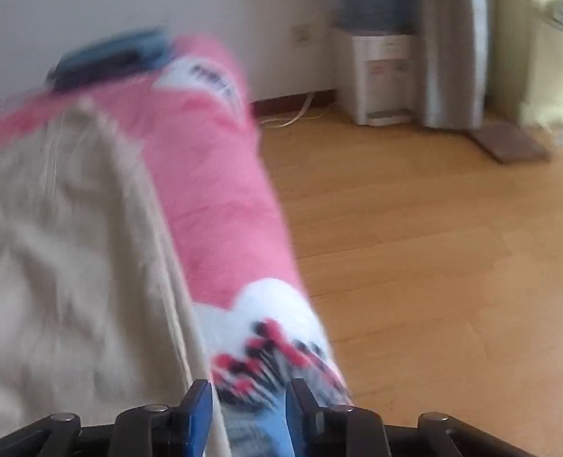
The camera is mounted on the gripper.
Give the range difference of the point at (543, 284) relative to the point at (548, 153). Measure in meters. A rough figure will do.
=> -0.45 m
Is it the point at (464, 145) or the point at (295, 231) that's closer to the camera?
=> The point at (295, 231)
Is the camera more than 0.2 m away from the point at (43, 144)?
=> Yes
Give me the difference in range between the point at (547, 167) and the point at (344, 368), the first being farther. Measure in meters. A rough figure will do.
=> 0.51 m
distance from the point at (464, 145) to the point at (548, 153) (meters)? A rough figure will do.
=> 0.34 m
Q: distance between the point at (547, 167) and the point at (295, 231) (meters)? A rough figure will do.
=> 0.95 m
